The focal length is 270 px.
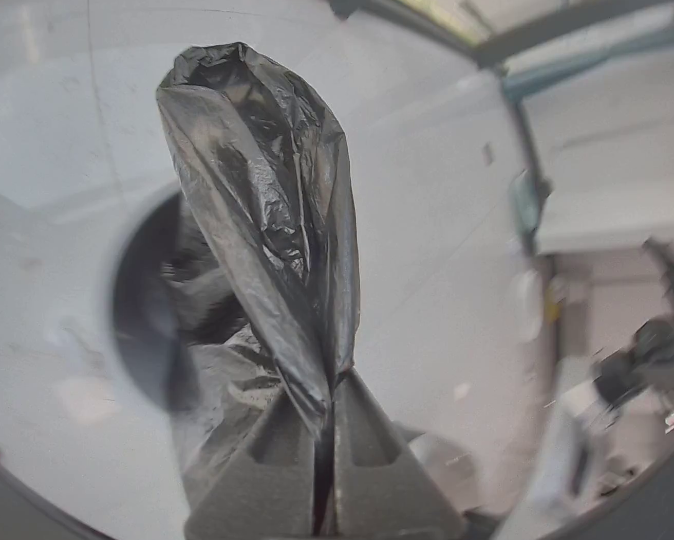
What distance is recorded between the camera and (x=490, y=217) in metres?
1.181

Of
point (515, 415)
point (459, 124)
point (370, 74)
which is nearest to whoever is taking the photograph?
point (370, 74)

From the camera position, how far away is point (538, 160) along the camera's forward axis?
81.95 inches

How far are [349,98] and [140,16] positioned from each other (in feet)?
1.662

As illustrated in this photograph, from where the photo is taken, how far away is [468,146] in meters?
1.057

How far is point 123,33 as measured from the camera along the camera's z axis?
253 millimetres

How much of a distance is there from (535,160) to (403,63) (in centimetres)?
217.7

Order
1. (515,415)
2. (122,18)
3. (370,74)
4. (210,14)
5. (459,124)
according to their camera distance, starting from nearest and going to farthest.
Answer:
(122,18) < (210,14) < (370,74) < (459,124) < (515,415)

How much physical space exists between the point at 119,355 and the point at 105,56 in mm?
477

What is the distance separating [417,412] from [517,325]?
1113 millimetres

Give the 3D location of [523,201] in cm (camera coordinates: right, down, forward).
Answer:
(121.1, -39.6, 149.3)

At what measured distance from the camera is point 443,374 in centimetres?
89.0

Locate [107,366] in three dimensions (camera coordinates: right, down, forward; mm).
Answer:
(-329, 155, 304)

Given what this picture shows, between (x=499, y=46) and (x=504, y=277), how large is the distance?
1487 mm

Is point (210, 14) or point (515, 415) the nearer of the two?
point (210, 14)

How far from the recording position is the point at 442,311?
86.8 cm

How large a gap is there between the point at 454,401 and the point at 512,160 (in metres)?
1.594

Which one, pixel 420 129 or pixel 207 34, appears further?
pixel 420 129

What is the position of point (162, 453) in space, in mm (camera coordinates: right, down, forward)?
(-280, 320, 352)

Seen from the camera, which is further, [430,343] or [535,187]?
[535,187]

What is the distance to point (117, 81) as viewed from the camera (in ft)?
0.890

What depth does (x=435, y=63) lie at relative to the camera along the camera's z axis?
0.925m

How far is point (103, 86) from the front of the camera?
257 mm
